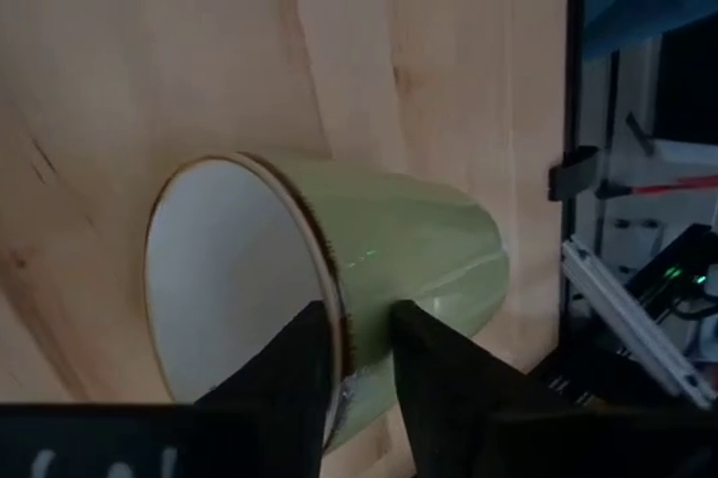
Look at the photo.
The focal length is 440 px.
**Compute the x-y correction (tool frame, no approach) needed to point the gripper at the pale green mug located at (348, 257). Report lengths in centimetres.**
0.5 left, then 2.0 up

